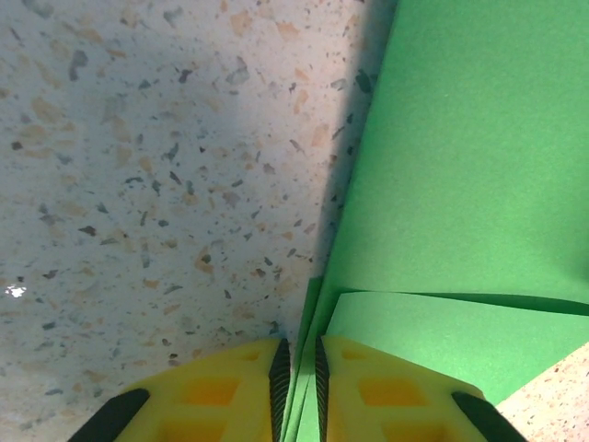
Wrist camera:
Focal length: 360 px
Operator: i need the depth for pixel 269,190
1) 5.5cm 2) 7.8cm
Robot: 2
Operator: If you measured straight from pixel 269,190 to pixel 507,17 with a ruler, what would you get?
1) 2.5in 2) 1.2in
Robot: 1
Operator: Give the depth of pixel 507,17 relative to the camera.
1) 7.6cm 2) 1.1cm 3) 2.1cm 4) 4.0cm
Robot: 1
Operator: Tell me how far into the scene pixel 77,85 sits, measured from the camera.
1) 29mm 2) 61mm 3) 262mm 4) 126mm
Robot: 2
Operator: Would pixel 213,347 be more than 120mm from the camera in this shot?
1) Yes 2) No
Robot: 2
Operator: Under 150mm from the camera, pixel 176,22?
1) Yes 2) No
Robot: 1
